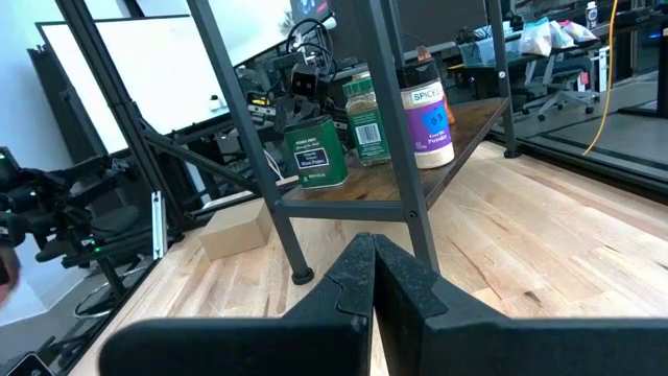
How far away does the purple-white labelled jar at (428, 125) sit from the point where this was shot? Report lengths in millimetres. 351 millimetres.
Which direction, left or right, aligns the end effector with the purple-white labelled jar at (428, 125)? Right.
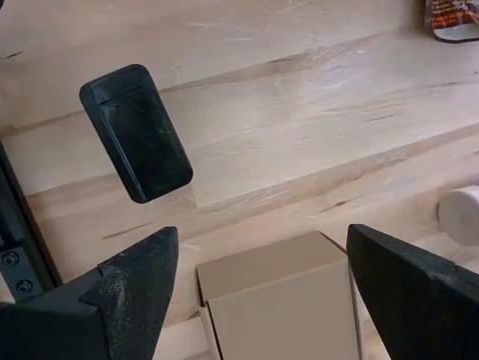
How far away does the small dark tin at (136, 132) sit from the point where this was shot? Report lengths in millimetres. 143 millimetres.
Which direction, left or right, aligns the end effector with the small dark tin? Left.
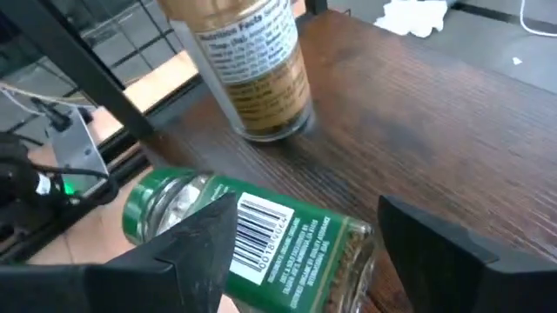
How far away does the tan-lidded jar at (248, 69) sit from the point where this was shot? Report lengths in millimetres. 132 millimetres.
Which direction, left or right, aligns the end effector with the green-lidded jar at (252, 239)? Left.
